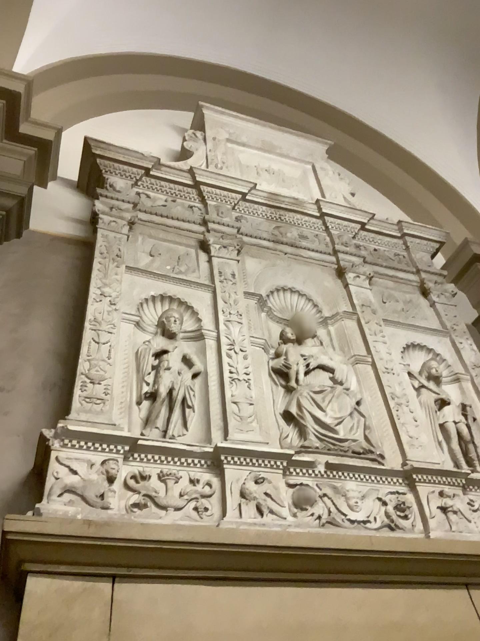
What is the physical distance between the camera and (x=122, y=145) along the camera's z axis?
10.1 ft

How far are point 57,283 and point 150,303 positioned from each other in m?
0.46

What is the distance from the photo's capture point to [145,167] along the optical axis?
9.67ft

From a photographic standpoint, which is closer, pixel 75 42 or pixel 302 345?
pixel 302 345

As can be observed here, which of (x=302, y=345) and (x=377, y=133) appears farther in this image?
(x=377, y=133)

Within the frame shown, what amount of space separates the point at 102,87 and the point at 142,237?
5.01 feet

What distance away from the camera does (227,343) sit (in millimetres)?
2338

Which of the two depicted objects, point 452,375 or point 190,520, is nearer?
point 190,520

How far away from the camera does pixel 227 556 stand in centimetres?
158

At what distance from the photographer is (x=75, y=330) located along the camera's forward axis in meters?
2.32

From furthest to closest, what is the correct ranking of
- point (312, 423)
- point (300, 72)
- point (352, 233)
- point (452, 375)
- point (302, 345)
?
point (300, 72) → point (352, 233) → point (452, 375) → point (302, 345) → point (312, 423)

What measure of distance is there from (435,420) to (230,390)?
3.34ft

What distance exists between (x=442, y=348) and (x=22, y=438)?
6.90ft

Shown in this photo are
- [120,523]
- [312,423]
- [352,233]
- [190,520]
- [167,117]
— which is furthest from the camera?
[167,117]

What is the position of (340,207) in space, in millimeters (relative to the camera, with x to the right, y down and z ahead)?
(624, -699, 3385)

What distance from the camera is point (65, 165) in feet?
9.51

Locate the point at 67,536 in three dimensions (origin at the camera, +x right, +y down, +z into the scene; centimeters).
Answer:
(-46, 58, 144)

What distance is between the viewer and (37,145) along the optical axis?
2.73 metres

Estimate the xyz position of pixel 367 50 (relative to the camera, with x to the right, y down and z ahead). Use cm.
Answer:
(99, -210, 421)

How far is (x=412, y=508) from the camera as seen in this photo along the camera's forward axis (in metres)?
2.02

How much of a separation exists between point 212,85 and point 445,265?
2.24 m

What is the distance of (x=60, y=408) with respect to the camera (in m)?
2.04

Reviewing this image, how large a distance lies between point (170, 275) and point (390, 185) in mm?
2537
